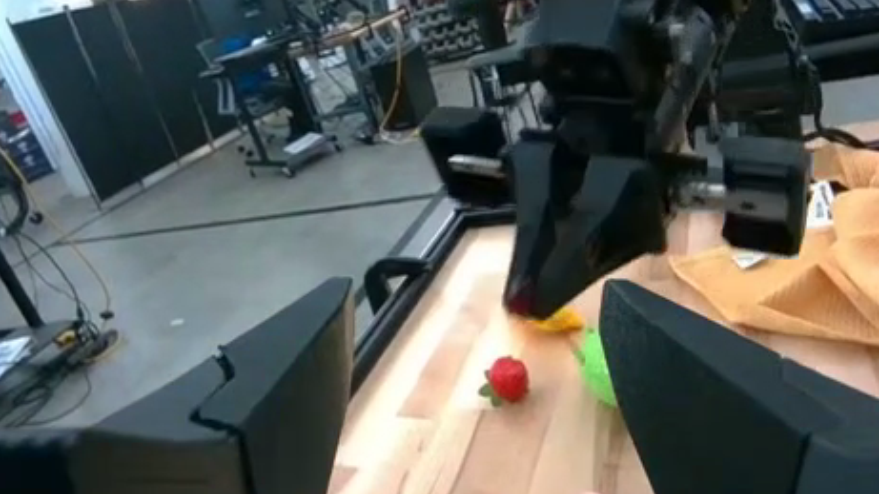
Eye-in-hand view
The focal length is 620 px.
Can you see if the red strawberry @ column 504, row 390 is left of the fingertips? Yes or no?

no

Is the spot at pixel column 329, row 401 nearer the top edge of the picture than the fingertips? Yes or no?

No.

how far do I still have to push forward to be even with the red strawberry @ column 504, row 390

Measured along the approach axis, the fingertips are short of the red strawberry @ column 504, row 390 by 310 millimetres.

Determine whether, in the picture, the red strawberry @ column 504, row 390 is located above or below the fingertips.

The red strawberry @ column 504, row 390 appears below the fingertips in the picture.

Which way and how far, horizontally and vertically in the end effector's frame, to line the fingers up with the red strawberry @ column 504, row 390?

The sideways and vertical offset from the gripper's axis to the red strawberry @ column 504, row 390 is 53 millimetres right and 253 millimetres down.

